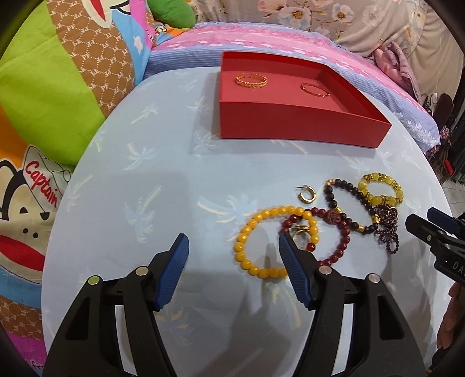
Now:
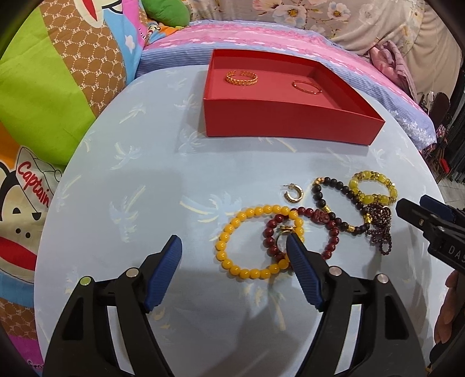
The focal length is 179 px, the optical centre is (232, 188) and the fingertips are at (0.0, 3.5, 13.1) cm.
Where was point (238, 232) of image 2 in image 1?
[255, 232]
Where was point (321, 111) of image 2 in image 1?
[329, 114]
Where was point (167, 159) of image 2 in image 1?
[182, 160]
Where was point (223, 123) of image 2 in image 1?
[238, 125]
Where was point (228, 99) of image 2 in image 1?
[244, 102]
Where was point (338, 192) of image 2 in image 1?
[348, 193]
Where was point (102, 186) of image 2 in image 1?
[115, 186]
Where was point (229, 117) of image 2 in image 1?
[244, 119]
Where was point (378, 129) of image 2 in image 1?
[385, 132]
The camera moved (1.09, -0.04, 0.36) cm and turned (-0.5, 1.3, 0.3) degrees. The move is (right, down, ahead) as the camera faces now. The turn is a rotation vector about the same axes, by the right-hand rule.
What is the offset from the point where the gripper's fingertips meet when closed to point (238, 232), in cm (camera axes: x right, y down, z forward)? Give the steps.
Same point in image 1: (255, 232)
Lens distortion: small
Corrected for the turn = (255, 232) rotated by (0.5, -1.3, -0.3) degrees = (251, 230)
Parallax in x = 251 - 238 = 13 px
Pixels from centre = 251 - 232 = 19 px
Depth = (focal length × move right - pixels from centre × move ahead) / parallax = (179 × 1.09 - 19 × 0.36) / 13 = (195.11 - 6.84) / 13 = 188.27 / 13 = 14.5 cm
Right of the camera = (x - centre x) × depth / focal length = (238 - 232) × 14.5 / 179 = 0.5 cm
Down from the camera = (y - centre y) × depth / focal length = (232 - 188) × 14.5 / 179 = 3.6 cm
From the fingertips = (right, down, depth) - fingertips = (0.5, 3.6, 14.5) - (0.0, 3.5, 13.1) = (0.5, 0.1, 1.4) cm
Between the fingers? maybe
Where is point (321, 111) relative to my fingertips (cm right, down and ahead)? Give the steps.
Same point in image 1: (329, 114)
Lens distortion: too large to triangulate
Depth by eye ≈ 16.1 cm
Right of the camera ≈ 9.4 cm
Down from the camera ≈ -8.2 cm
From the fingertips = (right, down, depth) - fingertips = (9.4, -8.2, 16.1) - (0.0, 3.5, 13.1) = (9.4, -11.7, 3.0) cm
Between the fingers? no
